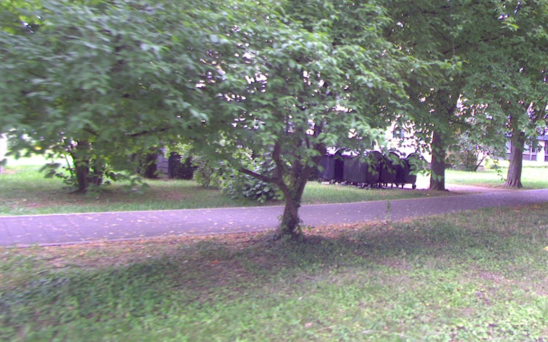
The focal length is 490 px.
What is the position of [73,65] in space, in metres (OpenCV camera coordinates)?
(-1.14, -0.58, 2.97)

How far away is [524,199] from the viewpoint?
15.1 meters

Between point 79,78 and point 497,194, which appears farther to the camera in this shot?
point 497,194

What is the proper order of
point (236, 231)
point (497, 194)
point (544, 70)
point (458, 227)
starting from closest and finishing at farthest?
1. point (544, 70)
2. point (236, 231)
3. point (458, 227)
4. point (497, 194)

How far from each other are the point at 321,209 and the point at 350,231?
2526mm

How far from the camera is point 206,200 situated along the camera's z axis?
11.8 m

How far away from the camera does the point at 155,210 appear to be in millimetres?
9687

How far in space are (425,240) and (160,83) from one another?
5290 millimetres

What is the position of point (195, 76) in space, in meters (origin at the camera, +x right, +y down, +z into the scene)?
(-0.55, -0.65, 3.61)

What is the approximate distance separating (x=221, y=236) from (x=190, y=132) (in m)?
3.83

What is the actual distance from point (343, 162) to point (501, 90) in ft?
44.4

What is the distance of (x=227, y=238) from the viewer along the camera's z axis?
726 cm

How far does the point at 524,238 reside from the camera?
758 centimetres

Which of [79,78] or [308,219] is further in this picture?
[308,219]

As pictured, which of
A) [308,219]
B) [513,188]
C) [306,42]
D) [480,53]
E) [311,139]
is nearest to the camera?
[306,42]

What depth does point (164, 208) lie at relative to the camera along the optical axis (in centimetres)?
990

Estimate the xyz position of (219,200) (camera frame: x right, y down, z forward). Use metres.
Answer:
(-1.24, 0.66, 11.75)

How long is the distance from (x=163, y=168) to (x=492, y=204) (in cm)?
1015

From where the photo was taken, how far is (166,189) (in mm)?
14220

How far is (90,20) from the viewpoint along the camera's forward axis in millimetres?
2691

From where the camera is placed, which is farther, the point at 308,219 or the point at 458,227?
the point at 308,219

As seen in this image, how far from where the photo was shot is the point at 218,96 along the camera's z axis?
11.8 ft

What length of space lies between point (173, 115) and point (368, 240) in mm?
4542
